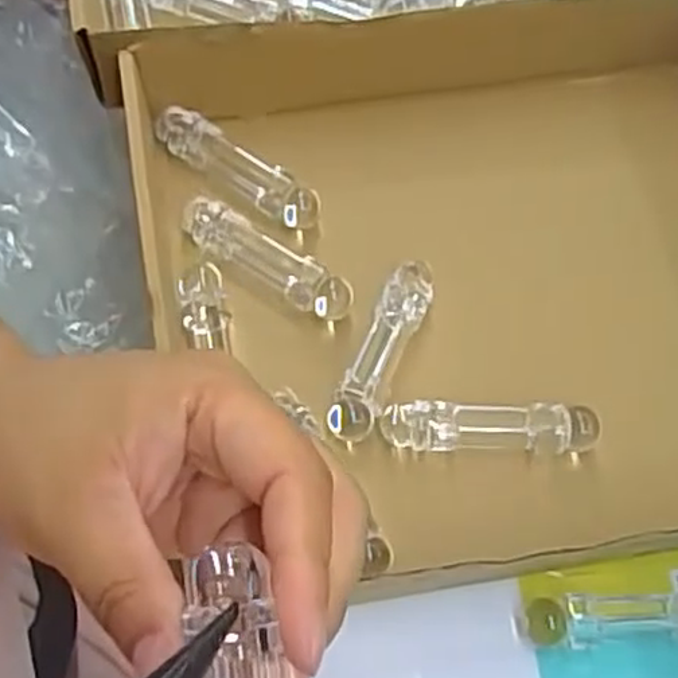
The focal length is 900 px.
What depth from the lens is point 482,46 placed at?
487mm

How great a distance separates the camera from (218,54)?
458 mm

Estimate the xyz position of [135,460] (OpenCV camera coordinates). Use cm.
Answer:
(-4.9, 3.0, 21.3)

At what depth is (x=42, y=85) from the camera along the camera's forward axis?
29.48 inches

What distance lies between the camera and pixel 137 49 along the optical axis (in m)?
0.442

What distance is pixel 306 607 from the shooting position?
187mm

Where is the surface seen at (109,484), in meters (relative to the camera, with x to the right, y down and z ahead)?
(-0.054, 0.035, 0.208)

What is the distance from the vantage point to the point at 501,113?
0.501m

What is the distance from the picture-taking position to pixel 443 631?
0.383m

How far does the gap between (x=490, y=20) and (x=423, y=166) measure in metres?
0.077

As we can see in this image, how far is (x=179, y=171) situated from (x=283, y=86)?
2.75 inches

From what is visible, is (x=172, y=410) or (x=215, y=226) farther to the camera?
(x=215, y=226)

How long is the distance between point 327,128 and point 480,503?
8.68 inches

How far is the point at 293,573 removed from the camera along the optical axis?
0.623ft

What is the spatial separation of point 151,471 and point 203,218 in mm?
250

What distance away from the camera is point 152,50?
0.444m

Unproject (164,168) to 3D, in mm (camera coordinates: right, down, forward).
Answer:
(-90, -86, 471)

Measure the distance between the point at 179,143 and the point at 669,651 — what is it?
1.098ft

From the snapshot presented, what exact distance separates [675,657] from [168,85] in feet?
1.176
